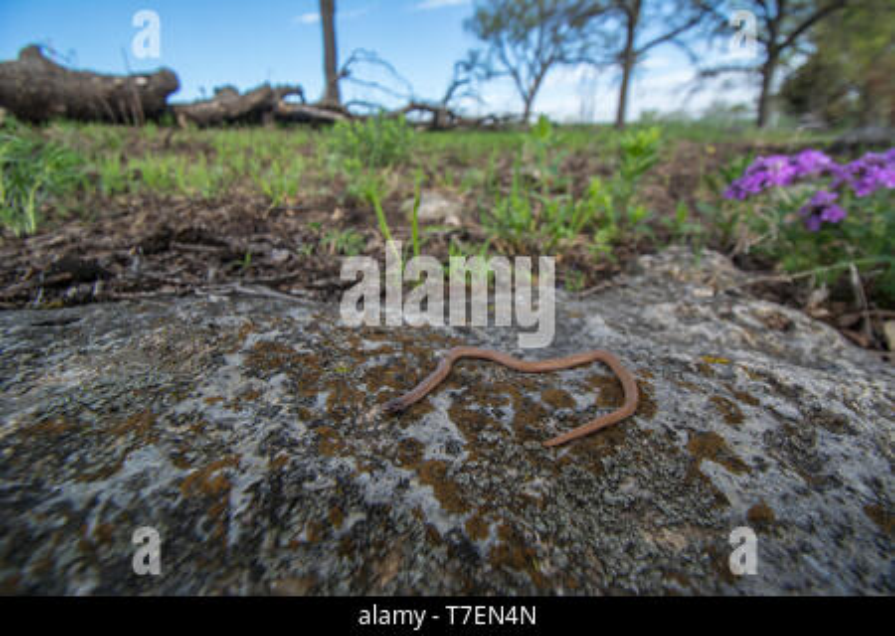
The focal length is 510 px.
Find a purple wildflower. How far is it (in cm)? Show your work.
Pixel: (778, 171)
Endpoints: (724, 193), (832, 159)
Size in pixels = √((832 − 724)² + (193 − 159)²) = 113 px
True size ≈ 10.0 cm
Depth = focal length × true size ÷ size in pixels = 510 × 10.0 ÷ 113 = 45.1 cm
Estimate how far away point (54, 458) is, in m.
0.22
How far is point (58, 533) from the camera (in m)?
0.20
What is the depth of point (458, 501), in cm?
21.7
